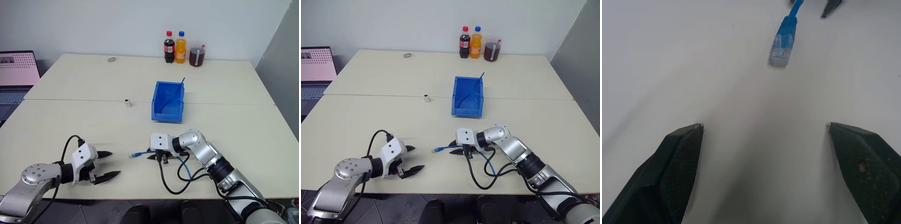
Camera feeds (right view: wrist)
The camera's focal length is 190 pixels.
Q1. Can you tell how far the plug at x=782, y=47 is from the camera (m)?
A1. It's 0.122 meters away.

